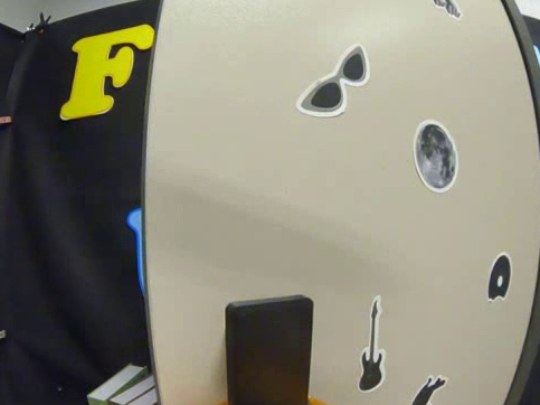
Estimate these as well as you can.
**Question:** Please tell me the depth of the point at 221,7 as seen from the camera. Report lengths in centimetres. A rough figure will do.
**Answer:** 12 cm.

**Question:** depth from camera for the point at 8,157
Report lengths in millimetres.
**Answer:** 726 mm.

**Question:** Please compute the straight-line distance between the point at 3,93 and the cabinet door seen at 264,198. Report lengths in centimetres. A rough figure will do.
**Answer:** 97 cm.

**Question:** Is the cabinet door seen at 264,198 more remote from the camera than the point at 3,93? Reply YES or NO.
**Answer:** NO.

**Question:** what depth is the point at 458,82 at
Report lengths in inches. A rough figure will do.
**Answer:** 7 in.

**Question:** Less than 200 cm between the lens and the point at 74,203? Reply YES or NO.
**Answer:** YES.

